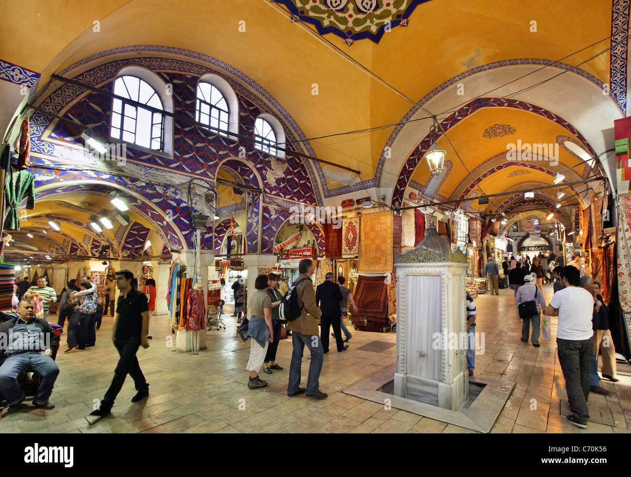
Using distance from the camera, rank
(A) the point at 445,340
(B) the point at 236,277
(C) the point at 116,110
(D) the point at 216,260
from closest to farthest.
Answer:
(A) the point at 445,340
(C) the point at 116,110
(D) the point at 216,260
(B) the point at 236,277

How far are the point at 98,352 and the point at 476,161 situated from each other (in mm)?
13241

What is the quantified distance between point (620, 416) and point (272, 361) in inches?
173

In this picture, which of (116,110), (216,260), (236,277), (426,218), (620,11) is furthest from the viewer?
(236,277)

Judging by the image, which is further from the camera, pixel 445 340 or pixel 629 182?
pixel 629 182

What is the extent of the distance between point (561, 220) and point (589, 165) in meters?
14.0

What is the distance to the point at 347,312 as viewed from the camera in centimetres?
1099

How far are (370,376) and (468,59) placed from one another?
7335mm

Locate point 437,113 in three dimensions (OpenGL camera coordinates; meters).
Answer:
(3.29, 3.37, -8.77)

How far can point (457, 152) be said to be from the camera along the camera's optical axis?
11445 mm

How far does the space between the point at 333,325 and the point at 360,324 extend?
3312mm

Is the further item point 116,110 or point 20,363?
point 116,110

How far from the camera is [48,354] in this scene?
4.39 m

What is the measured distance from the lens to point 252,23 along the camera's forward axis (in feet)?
23.4

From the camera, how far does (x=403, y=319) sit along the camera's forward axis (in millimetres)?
4137

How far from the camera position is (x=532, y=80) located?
23.5 feet

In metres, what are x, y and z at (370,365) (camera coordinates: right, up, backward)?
(0.93, -2.16, -5.52)

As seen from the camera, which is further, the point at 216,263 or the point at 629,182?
the point at 216,263

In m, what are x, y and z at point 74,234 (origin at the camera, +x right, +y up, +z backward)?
(-11.11, 0.19, -15.00)

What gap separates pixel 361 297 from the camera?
32.1 feet

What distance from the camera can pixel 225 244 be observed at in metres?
15.6
